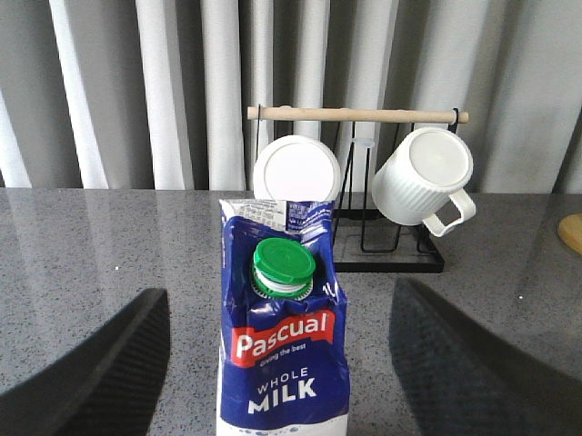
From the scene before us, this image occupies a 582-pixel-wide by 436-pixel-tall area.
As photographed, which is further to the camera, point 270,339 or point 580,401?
point 270,339

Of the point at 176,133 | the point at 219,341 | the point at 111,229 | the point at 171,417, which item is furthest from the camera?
the point at 176,133

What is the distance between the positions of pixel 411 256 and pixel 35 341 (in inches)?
16.02

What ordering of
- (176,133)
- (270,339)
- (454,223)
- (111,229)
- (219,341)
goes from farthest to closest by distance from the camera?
1. (176,133)
2. (111,229)
3. (454,223)
4. (219,341)
5. (270,339)

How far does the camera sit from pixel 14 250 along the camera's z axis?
0.537 metres

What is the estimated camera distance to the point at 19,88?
61.4cm

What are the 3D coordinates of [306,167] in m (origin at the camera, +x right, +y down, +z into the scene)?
(0.015, -0.032, 0.435)

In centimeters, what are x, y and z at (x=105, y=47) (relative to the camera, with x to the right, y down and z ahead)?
(-24.7, -20.2, 59.9)

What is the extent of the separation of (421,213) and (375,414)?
0.698ft

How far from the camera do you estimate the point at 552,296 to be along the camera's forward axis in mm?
510

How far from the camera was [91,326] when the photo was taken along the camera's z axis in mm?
433

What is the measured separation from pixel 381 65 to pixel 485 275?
301 mm

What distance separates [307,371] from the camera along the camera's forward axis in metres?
0.226

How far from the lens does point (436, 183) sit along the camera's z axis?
44.0 cm

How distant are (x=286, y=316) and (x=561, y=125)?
2.054 feet

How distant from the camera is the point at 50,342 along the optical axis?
415 mm

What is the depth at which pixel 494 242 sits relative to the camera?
0.598 m

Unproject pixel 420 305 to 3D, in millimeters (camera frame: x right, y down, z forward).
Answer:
(28, 23, 97)

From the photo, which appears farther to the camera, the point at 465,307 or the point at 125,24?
the point at 125,24

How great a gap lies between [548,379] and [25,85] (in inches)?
27.75

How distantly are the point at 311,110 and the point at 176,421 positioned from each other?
32.3 centimetres

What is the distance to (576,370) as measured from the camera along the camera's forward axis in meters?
0.413

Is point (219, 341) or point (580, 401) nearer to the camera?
point (580, 401)
